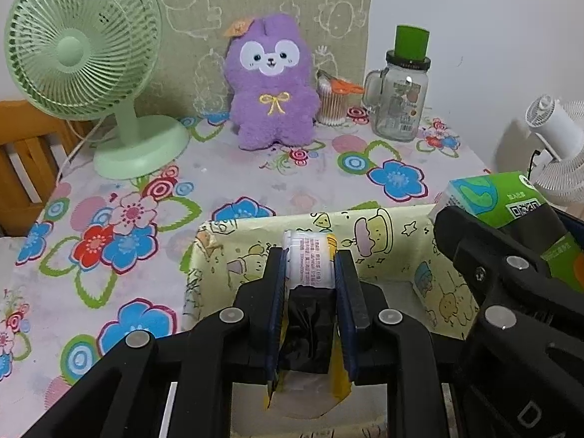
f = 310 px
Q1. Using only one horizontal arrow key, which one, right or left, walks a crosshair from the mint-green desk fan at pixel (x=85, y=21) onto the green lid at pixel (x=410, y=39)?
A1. Right

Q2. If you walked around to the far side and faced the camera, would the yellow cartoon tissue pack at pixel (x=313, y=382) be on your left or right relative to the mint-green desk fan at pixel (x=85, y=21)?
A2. Left

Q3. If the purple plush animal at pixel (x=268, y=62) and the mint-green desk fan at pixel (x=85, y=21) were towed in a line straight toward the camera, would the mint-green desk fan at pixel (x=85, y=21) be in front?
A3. Yes

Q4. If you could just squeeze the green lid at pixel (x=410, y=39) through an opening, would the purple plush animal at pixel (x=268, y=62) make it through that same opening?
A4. No

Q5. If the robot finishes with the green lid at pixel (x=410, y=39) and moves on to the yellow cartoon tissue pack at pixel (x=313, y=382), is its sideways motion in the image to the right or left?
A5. Left

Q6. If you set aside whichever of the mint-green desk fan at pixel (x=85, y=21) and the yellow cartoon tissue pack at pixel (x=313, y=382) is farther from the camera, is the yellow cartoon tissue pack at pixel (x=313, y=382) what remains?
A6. Yes

